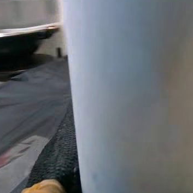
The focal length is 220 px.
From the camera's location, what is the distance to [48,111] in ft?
1.36

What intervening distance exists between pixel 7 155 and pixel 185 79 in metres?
0.30

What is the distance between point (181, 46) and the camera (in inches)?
1.82

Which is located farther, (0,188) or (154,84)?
(0,188)

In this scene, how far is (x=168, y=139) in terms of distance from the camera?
2.17 inches

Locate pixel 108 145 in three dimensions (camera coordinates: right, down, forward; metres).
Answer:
(0.003, 0.013, 0.061)

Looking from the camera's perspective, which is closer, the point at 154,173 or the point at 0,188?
the point at 154,173

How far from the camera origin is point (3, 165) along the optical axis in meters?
0.29

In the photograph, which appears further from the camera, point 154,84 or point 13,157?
point 13,157

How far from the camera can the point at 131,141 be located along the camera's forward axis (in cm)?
5.8

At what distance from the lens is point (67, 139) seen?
72mm

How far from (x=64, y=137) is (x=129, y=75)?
0.03 meters

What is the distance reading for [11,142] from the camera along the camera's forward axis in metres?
0.33

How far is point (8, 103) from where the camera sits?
455 millimetres

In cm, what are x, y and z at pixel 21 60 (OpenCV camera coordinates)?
(-27.7, -13.5, 85.1)
